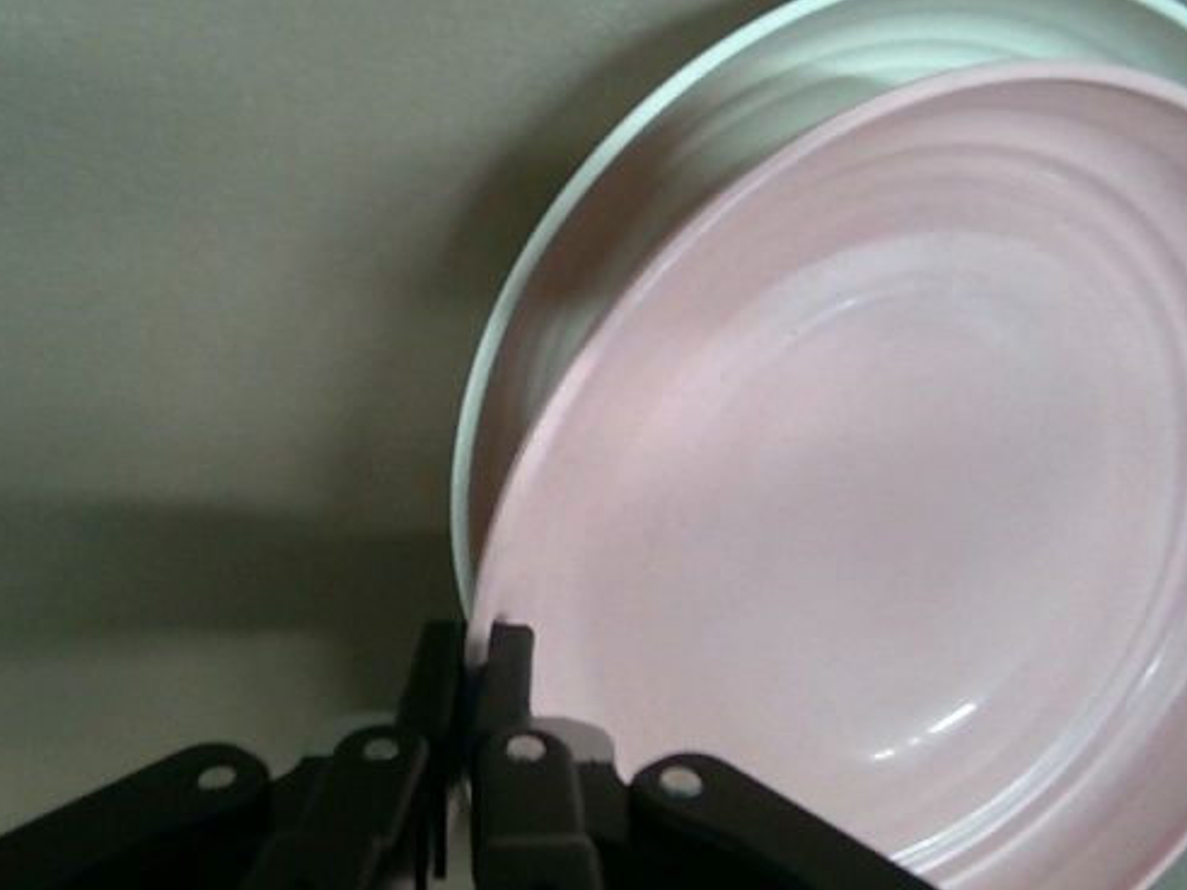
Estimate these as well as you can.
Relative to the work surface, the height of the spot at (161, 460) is 0.0 inches.
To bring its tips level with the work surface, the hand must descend 1.6 inches.
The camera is 7.0 inches above the work surface.
